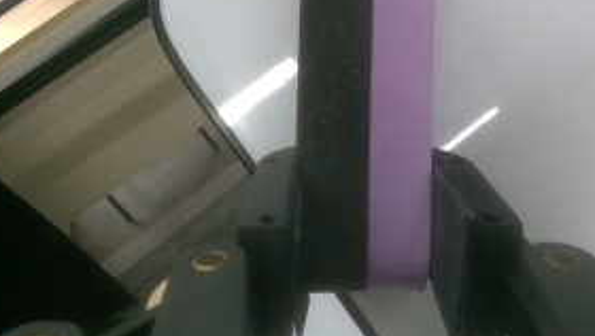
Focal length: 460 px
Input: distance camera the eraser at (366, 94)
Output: 0.092 metres
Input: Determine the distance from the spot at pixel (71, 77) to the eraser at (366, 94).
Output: 1.317 metres
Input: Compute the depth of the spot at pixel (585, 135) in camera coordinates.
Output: 0.144 metres
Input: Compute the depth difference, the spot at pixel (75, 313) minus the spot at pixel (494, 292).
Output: 1.142 metres
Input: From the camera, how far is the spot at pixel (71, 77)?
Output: 1.236 metres
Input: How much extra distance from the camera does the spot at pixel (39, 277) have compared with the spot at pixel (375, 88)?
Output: 1.030 metres
